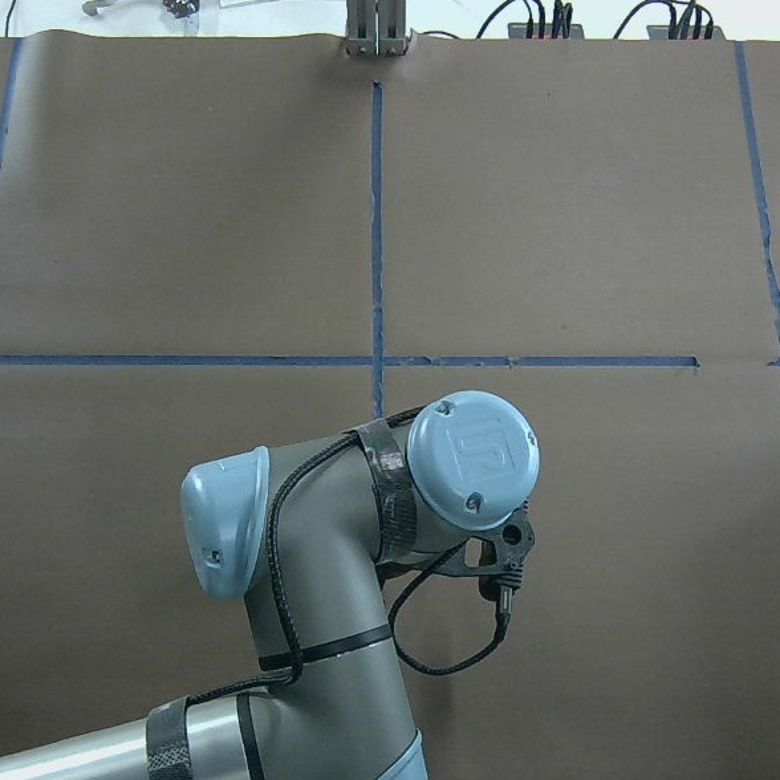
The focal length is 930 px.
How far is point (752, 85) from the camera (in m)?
1.023
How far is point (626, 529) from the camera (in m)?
0.837
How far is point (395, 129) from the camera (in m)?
0.996
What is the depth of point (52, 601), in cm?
81.7
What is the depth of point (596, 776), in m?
0.764
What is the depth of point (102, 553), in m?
0.828
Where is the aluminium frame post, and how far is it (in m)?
(374, 24), 0.991 m
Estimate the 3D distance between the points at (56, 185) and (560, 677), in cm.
70.8
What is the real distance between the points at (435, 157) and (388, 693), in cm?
66.9
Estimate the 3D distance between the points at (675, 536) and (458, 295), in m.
0.316
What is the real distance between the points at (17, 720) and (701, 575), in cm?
60.1
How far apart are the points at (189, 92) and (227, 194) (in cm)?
14.5
